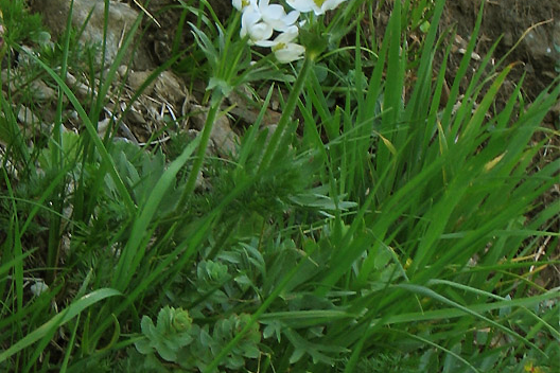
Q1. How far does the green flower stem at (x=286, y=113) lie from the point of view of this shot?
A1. 23.0in from the camera.

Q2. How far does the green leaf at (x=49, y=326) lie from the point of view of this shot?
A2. 21.4in from the camera.

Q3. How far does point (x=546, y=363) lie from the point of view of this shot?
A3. 25.1in from the camera.

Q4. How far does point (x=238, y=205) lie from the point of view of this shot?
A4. 23.1in from the camera.

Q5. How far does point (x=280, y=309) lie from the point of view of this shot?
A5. 23.6in from the camera.

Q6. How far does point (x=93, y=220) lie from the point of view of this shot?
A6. 23.7in from the camera.

